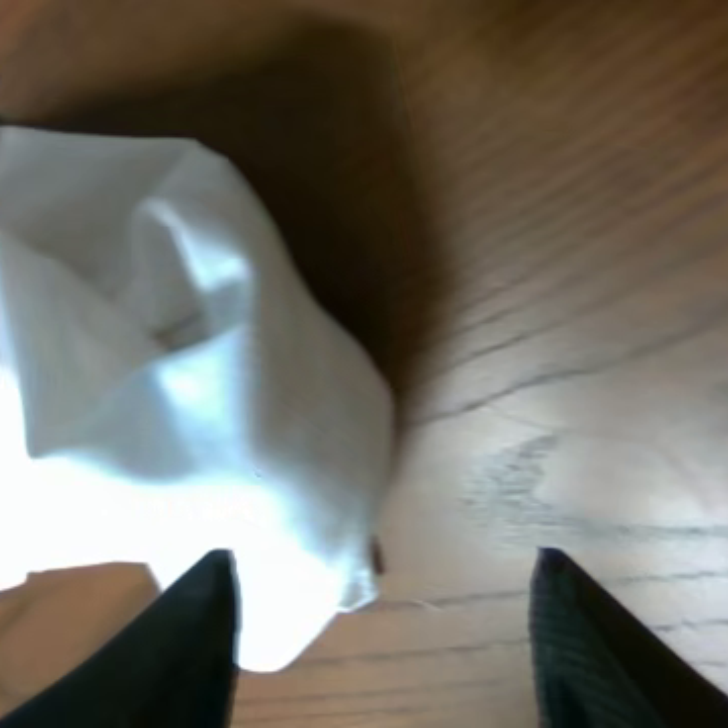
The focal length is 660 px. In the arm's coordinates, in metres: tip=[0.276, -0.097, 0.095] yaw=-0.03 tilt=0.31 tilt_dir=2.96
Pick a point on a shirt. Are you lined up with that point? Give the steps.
Shirt: at (47, 365)
Where the gripper would land: (497, 348)
Gap right in the picture: about -0.086 m
Gap up in the picture: about 0.014 m (as if seen from straight overhead; perspective puts the point's pixel below the landing spot)
Picture right, in the arm's axes = (cos(yaw), sin(yaw)) = (cos(-0.03), sin(-0.03)) = (1.000, -0.030)
Picture up, in the arm's axes = (-sin(yaw), cos(yaw)) = (0.030, 1.000)
Move = gap right * picture right + gap up * picture up = -0.086 * (1.000, -0.030) + 0.014 * (0.030, 1.000) = (-0.086, 0.017) m
Target = tip + move = (0.276, -0.097) + (-0.086, 0.017) = (0.190, -0.080) m
Distance to move = sqrt((-0.086)^2 + 0.017^2) = 0.088 m
Lined up (within 0.02 m)? 0.088 >= 0.02, so no
